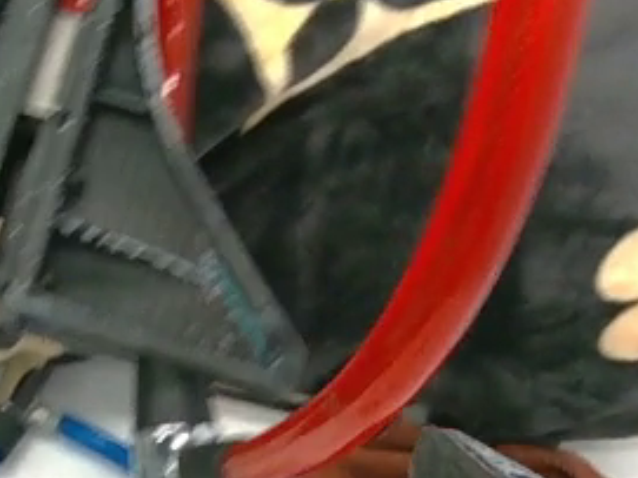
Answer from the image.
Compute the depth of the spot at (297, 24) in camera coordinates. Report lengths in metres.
The spot at (297, 24) lies at roughly 0.445 m from the camera.
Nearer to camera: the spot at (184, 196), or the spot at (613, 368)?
From the camera's viewpoint, the closer of the spot at (184, 196) and the spot at (613, 368) is the spot at (184, 196).
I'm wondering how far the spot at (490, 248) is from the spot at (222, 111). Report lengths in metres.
The actual distance between the spot at (222, 111) and the spot at (490, 248) is close to 0.287 m.
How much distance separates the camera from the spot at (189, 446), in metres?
As far as I can tell, the spot at (189, 446) is 0.259 m from the camera.
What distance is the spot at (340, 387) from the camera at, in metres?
From the lens, the spot at (340, 387) is about 0.198 m away.
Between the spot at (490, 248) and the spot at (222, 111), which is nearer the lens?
Weighing the spot at (222, 111) against the spot at (490, 248) for camera distance, the nearer is the spot at (490, 248).
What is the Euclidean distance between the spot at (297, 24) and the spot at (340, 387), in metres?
The actual distance between the spot at (297, 24) and the spot at (340, 387) is close to 0.275 m.
